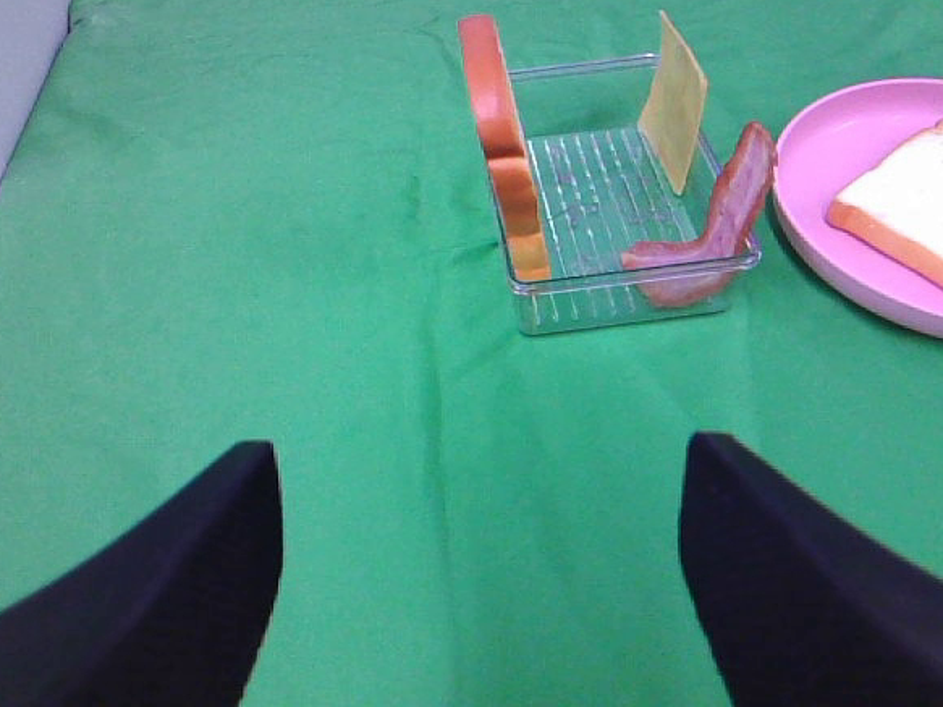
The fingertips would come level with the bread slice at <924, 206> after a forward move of 0.337 meters.
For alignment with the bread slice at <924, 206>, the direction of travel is right.
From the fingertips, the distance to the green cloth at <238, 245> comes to 0.414 meters.
